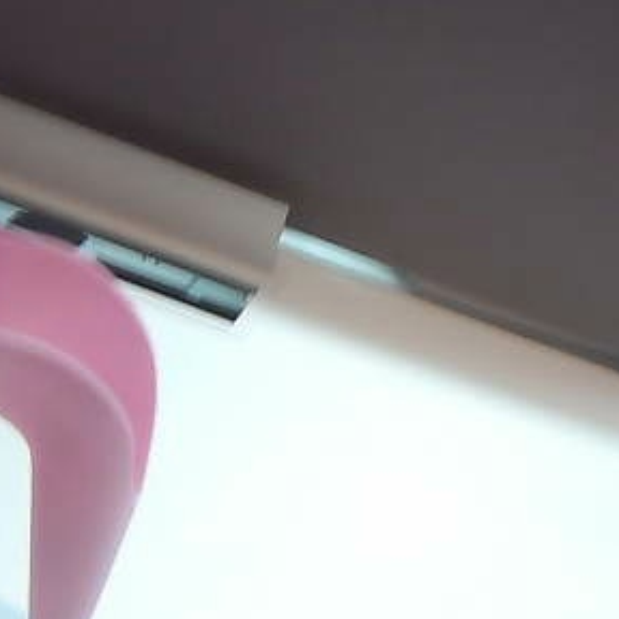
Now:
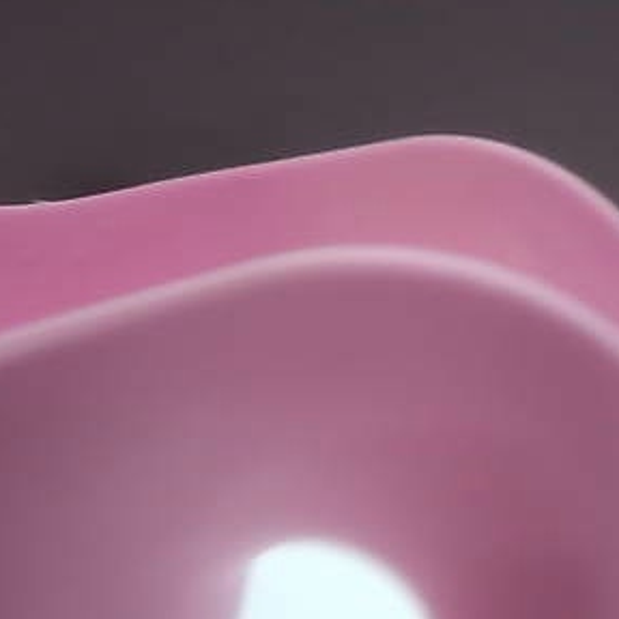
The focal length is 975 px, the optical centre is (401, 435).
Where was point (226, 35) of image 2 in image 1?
out of view
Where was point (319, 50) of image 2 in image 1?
out of view
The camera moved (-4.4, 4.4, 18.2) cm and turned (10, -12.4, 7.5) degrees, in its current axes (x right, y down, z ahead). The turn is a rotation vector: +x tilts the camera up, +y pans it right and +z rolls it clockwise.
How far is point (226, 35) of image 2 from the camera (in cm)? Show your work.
Match in image 1: out of view, so can't triangulate
Depth ≈ 60.4 cm
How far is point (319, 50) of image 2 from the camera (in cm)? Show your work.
Match in image 1: out of view, so can't triangulate
Depth ≈ 59.1 cm
